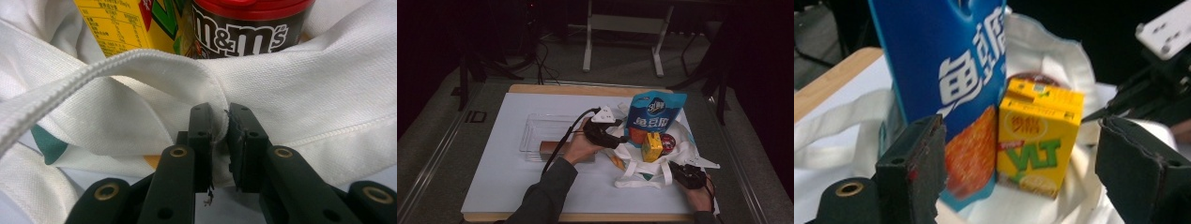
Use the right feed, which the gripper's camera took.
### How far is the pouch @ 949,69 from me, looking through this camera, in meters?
It's about 0.166 meters away.

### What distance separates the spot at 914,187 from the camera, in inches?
Roughly 2.9 inches from the viewpoint.

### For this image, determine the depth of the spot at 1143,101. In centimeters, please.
About 30.5 centimeters from the camera.

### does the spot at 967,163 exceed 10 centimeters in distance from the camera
yes

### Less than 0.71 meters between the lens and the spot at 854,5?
no

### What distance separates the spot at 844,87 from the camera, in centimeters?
I'd estimate 41.1 centimeters.

